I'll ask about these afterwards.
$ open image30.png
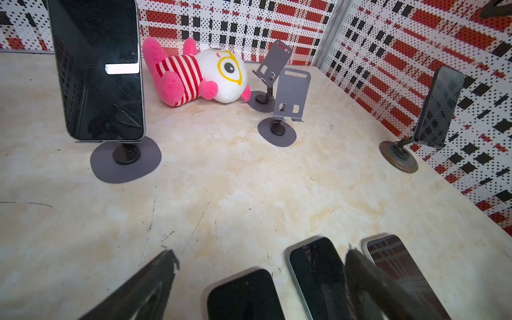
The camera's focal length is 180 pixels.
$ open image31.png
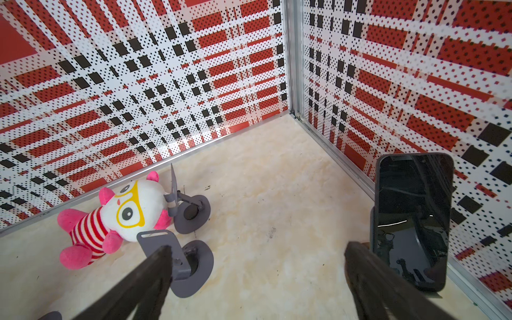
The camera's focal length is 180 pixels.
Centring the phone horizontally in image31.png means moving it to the left.
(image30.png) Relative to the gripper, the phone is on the left.
